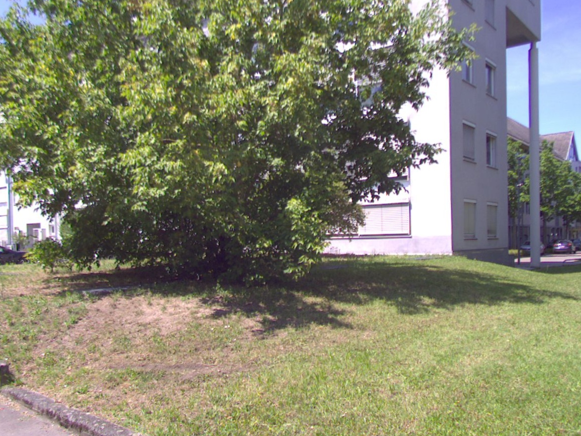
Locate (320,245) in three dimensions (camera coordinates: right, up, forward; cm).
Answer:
(42, -38, 712)

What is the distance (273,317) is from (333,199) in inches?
135

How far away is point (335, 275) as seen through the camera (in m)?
9.39

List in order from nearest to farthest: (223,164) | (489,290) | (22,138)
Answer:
1. (223,164)
2. (22,138)
3. (489,290)

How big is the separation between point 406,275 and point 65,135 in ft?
21.7

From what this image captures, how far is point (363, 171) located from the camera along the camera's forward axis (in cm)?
876

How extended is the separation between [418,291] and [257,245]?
2.68 metres

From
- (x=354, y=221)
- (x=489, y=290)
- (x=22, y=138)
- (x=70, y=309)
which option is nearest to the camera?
(x=70, y=309)

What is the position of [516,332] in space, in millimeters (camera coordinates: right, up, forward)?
(2672, -1315, 5983)

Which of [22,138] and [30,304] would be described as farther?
[22,138]

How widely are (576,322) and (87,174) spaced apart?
6906 millimetres

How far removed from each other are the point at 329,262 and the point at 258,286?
643 cm

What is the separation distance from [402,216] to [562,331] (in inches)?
551

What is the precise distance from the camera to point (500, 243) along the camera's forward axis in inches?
917

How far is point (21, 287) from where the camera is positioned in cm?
818

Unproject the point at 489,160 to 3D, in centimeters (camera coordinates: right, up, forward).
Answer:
(932, 262, 2412)

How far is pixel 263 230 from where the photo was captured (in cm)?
832

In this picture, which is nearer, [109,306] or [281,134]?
[109,306]

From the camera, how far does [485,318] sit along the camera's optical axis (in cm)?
663

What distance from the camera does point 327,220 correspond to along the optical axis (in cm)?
857

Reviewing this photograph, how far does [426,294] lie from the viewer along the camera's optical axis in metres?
7.90

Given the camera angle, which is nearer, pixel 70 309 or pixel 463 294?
pixel 70 309

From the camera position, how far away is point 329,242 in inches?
278
